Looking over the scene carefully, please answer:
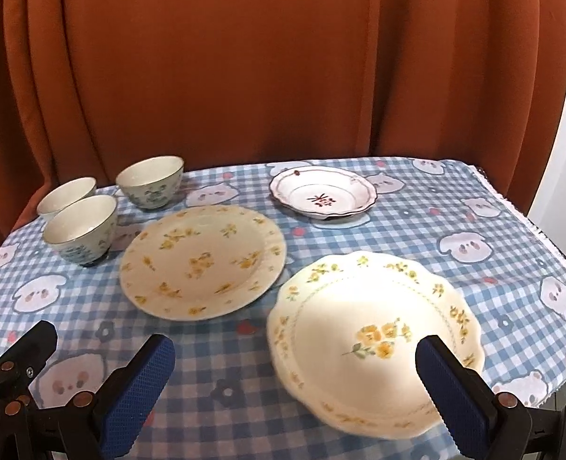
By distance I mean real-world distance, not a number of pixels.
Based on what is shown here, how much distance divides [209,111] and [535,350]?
26.01 inches

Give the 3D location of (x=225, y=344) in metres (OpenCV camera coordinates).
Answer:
(-0.058, 0.111, 0.265)

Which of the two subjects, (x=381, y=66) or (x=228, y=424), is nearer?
(x=228, y=424)

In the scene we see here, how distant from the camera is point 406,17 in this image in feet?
1.477

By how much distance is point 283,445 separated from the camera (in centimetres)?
18.5

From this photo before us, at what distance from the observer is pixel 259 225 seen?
376 mm

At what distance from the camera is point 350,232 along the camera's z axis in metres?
0.422

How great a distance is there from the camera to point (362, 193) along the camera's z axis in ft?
1.567

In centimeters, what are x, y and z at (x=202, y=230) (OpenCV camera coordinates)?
(-11.3, -0.1, 39.7)

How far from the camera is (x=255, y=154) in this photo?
1.988 feet

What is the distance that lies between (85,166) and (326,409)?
25.01 inches

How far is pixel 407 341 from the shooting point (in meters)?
0.260

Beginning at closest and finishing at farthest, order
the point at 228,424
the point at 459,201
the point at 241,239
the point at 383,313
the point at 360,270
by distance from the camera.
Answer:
1. the point at 228,424
2. the point at 383,313
3. the point at 360,270
4. the point at 241,239
5. the point at 459,201

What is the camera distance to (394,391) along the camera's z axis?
0.707ft

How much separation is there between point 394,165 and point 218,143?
39.0 cm

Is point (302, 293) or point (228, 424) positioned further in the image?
point (302, 293)

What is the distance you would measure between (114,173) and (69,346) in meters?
0.424

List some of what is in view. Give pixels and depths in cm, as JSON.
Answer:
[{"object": "scalloped plate", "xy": [363, 309], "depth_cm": 29.4}, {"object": "bench", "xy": [527, 257], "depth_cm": 37.5}]
